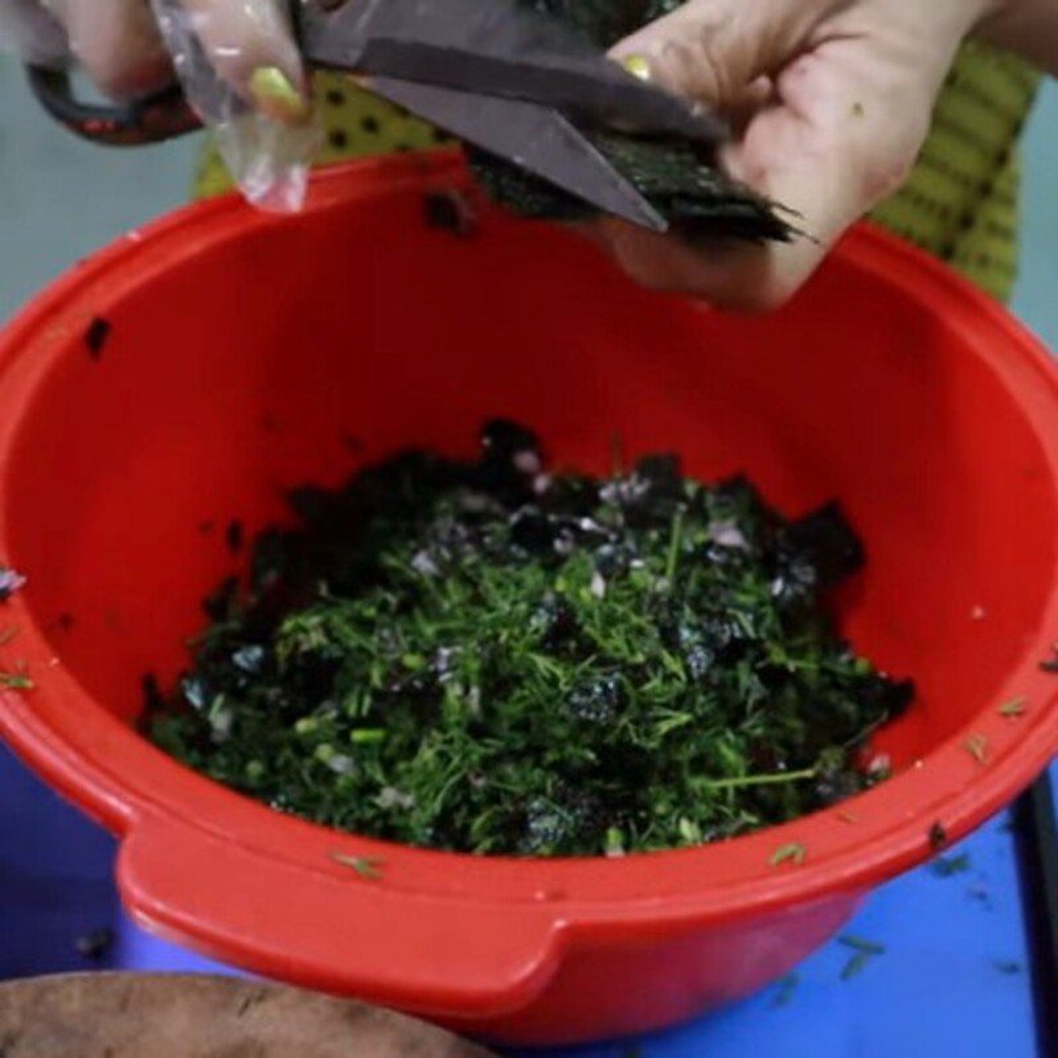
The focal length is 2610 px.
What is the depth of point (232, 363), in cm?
81.1
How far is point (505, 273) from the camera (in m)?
0.834
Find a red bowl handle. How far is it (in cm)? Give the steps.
Position in the image: (336, 923)
Edges: (118, 872), (550, 975)
Apparent size = sqrt((550 - 118)^2 + (975 - 872)^2) = 444 px
Real size ≈ 10.5 cm
Depth = focal length * real size / apparent size = 2610 * 10.5 / 444 = 61.7 cm
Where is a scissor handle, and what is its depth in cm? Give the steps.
Position in the image: (113, 117)
Edges: (33, 94), (200, 127)
Apparent size = sqrt((200 - 33)^2 + (127 - 94)^2) = 170 px
Real size ≈ 5.1 cm
Depth = focal length * real size / apparent size = 2610 * 5.1 / 170 = 78.3 cm
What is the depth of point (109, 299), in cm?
76.0
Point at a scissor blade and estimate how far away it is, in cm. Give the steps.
Position in the image: (528, 143)
Edges: (372, 80), (665, 222)
Apparent size = sqrt((665 - 372)^2 + (222 - 80)^2) = 326 px
Real size ≈ 8.3 cm
Depth = focal length * real size / apparent size = 2610 * 8.3 / 326 = 66.5 cm
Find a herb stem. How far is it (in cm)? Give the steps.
Position in the image: (761, 779)
Edges: (702, 784), (815, 774)
Apparent size = sqrt((815 - 702)^2 + (784 - 774)^2) = 113 px
Real size ≈ 3.2 cm
Depth = focal length * real size / apparent size = 2610 * 3.2 / 113 = 73.9 cm
